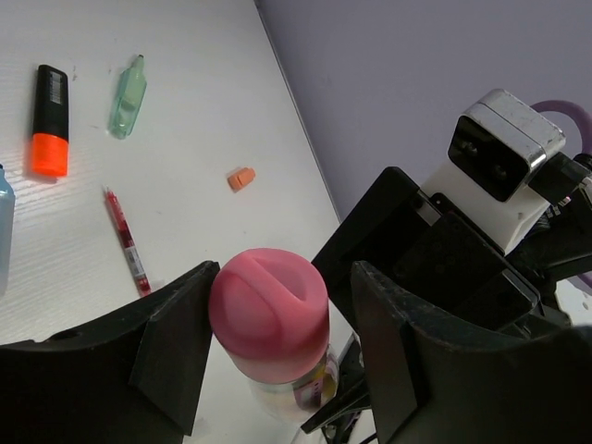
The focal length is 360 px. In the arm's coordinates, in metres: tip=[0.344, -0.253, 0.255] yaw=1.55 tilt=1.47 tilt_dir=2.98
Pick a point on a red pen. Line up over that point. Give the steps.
Red pen: at (141, 279)
Where the gripper would land: (34, 340)
Gap right in the image ≈ 0.072 m
Gap up in the image ≈ 0.071 m
Image right, in the arm's axes = (cos(yaw), sin(yaw)) = (cos(1.55), sin(1.55)) = (0.021, 1.000)
Image up, in the arm's axes = (-sin(yaw), cos(yaw)) = (-1.000, 0.021)
Move = gap right × image right + gap up × image up = 0.072 × (0.021, 1.000) + 0.071 × (-1.000, 0.021) = (-0.069, 0.073) m
Goal = tip + move = (0.344, -0.253) + (-0.069, 0.073) = (0.275, -0.180) m
Distance to move = √((-0.069)² + 0.073²) = 0.100 m
Already lined up (within 0.02 m)? 0.100 ≥ 0.02, so no
